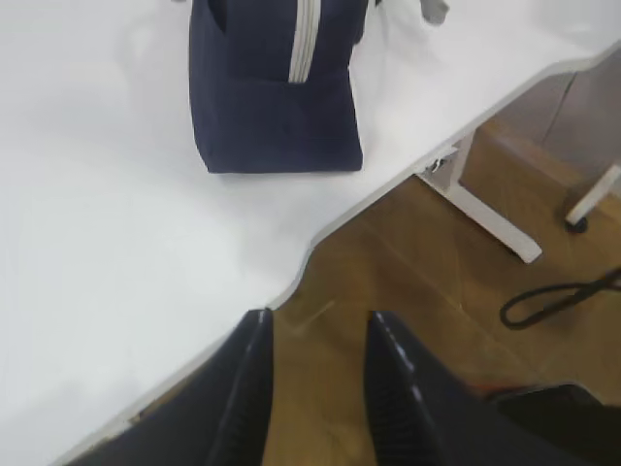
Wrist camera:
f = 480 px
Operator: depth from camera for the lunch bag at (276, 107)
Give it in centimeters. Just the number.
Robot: 39.0
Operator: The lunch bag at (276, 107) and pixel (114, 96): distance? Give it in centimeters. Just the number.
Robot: 18.8
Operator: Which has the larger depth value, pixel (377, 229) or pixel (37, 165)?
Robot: pixel (377, 229)
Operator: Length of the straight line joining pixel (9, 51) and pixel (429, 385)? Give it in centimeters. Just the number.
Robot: 59.7
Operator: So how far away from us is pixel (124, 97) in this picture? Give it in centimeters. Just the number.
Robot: 47.2
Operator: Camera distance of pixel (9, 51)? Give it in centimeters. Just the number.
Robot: 52.1
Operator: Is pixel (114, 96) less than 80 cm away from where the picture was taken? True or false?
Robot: true
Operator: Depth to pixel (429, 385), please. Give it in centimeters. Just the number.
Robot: 8.2
